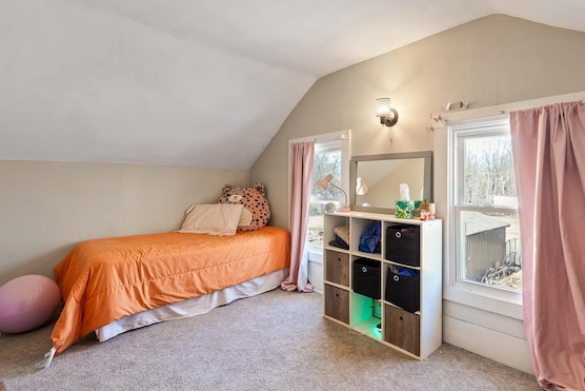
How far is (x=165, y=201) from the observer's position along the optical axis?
148 inches

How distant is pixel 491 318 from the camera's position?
2.11m

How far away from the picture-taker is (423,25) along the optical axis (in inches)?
87.0

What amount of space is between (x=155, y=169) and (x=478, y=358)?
3610 millimetres

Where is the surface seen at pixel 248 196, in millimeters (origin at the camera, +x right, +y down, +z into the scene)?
(-544, 11, 3905)

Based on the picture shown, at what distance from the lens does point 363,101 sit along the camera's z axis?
292 cm

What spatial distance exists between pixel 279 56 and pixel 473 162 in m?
1.86

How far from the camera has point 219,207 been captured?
3.80 meters

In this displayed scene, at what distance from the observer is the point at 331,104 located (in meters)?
3.22

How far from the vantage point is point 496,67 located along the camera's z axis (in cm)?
205

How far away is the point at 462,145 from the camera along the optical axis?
7.57 ft

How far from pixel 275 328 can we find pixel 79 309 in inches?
58.1

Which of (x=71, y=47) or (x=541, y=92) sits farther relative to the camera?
(x=71, y=47)

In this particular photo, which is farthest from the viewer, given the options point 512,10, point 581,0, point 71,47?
point 71,47

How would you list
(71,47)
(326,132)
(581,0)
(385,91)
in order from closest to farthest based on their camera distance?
(581,0)
(71,47)
(385,91)
(326,132)

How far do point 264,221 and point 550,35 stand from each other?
10.3 ft

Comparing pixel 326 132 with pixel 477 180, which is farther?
pixel 326 132

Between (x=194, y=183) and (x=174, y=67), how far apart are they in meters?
1.67

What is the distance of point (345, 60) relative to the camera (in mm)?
2876

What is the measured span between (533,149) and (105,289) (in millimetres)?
3134

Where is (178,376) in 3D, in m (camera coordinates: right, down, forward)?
(-0.72, 1.15, 2.02)

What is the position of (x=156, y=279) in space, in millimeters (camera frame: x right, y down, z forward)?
(-1147, 710, 2669)

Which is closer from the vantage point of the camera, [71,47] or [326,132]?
[71,47]
